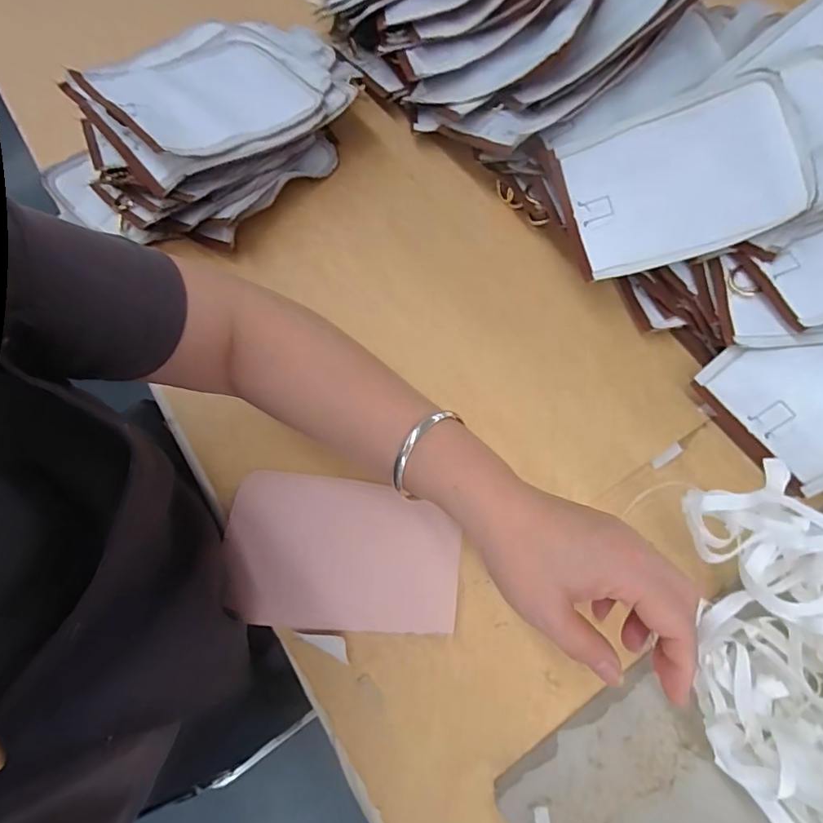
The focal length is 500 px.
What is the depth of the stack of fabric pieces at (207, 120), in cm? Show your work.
Edges: (58, 85), (358, 85)
Actual span: about 29.1 cm
Span in the image = 358 - 58 = 300 px
Distance from the camera = focal length * actual span / span in the image = 500 * 29.1 / 300 = 48.5 cm
